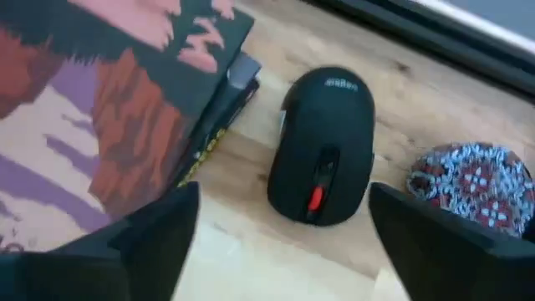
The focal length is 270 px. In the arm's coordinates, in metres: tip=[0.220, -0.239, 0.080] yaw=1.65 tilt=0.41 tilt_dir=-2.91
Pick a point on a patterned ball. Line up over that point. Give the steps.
Patterned ball: pixel (469, 176)
Where the gripper would land: (290, 184)
Offset right in the picture ≈ 0.101 m
Offset up in the picture ≈ 0.006 m
Picture right, in the arm's axes = (cos(yaw), sin(yaw)) = (cos(1.65), sin(1.65)) = (-0.079, 0.997)
Picture up, in the arm's axes = (-sin(yaw), cos(yaw)) = (-0.997, -0.079)
Move = offset right × picture right + offset up × picture up = 0.101 × (-0.079, 0.997) + 0.006 × (-0.997, -0.079) = (-0.014, 0.100) m
Target = tip + move = (0.220, -0.239) + (-0.014, 0.100) = (0.206, -0.139) m
Length of the move = √((-0.014)² + 0.100²) = 0.101 m
Lined up already (within 0.02 m)? 0.101 ≥ 0.02, so no
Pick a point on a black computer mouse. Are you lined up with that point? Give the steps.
Black computer mouse: pixel (320, 172)
Where the gripper would land: (290, 184)
Offset right in the picture ≈ 0.018 m
Offset up in the picture ≈ 0.008 m
Picture right, in the arm's axes = (cos(yaw), sin(yaw)) = (cos(1.65), sin(1.65)) = (-0.079, 0.997)
Picture up, in the arm's axes = (-sin(yaw), cos(yaw)) = (-0.997, -0.079)
Move = offset right × picture right + offset up × picture up = 0.018 × (-0.079, 0.997) + 0.008 × (-0.997, -0.079) = (-0.009, 0.017) m
Target = tip + move = (0.220, -0.239) + (-0.009, 0.017) = (0.211, -0.222) m
Length of the move = √((-0.009)² + 0.017²) = 0.019 m
Lined up (within 0.02 m)? 0.019 < 0.02, so yes
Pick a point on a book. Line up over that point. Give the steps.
Book: pixel (115, 63)
Where the gripper would land: (290, 184)
Offset right in the picture ≈ -0.104 m
Offset up in the picture ≈ 0.071 m
Picture right, in the arm's axes = (cos(yaw), sin(yaw)) = (cos(1.65), sin(1.65)) = (-0.079, 0.997)
Picture up, in the arm's axes = (-sin(yaw), cos(yaw)) = (-0.997, -0.079)
Move = offset right × picture right + offset up × picture up = -0.104 × (-0.079, 0.997) + 0.071 × (-0.997, -0.079) = (-0.063, -0.109) m
Target = tip + move = (0.220, -0.239) + (-0.063, -0.109) = (0.157, -0.348) m
Length of the move = √((-0.063)² + (-0.109)²) = 0.126 m
Lined up already (within 0.02 m)? 0.126 ≥ 0.02, so no
